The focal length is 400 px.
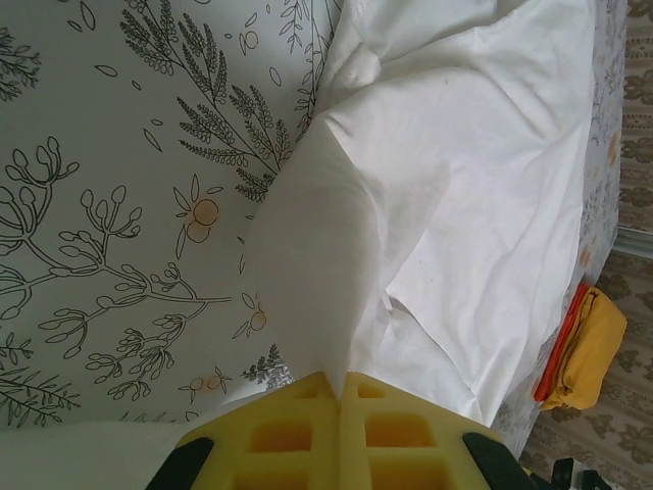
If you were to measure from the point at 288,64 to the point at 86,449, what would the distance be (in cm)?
16.7

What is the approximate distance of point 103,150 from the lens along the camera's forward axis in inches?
4.89

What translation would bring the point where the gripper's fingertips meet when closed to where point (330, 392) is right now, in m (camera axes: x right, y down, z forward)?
(-0.002, -0.005, -0.013)

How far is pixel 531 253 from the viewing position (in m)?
0.382

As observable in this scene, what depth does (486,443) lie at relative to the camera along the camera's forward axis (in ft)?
0.201

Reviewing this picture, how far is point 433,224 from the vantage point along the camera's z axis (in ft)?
0.860

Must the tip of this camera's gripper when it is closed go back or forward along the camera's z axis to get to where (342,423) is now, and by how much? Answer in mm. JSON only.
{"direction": "back", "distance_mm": 25}

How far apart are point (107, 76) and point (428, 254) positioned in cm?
21.3

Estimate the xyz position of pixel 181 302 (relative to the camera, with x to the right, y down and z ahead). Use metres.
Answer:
(-0.059, 0.023, 0.158)

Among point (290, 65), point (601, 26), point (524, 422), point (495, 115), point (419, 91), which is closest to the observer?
point (290, 65)

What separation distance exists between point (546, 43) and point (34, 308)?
336 millimetres

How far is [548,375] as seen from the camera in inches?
27.14

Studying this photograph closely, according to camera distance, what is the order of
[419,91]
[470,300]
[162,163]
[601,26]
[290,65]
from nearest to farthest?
[162,163] → [290,65] → [419,91] → [470,300] → [601,26]

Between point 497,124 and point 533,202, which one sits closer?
point 497,124

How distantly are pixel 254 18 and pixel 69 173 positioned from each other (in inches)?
3.36

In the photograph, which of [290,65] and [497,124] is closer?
[290,65]

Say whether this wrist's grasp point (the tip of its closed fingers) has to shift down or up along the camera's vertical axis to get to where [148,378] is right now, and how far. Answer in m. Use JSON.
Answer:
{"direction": "down", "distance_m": 0.018}

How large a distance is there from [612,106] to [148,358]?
0.645 meters

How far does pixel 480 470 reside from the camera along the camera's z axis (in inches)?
2.17

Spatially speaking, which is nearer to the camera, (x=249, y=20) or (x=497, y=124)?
(x=249, y=20)

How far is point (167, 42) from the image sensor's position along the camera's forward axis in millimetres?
129

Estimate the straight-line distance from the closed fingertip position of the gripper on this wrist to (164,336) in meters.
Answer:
0.092

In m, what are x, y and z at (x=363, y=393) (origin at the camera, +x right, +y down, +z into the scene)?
(0.007, 0.031, 0.082)

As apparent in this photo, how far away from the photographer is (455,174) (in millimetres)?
255

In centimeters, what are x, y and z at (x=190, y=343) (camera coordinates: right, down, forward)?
(-5.9, 4.1, 16.6)

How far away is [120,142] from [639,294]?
1022 millimetres

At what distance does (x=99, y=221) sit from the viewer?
129 millimetres
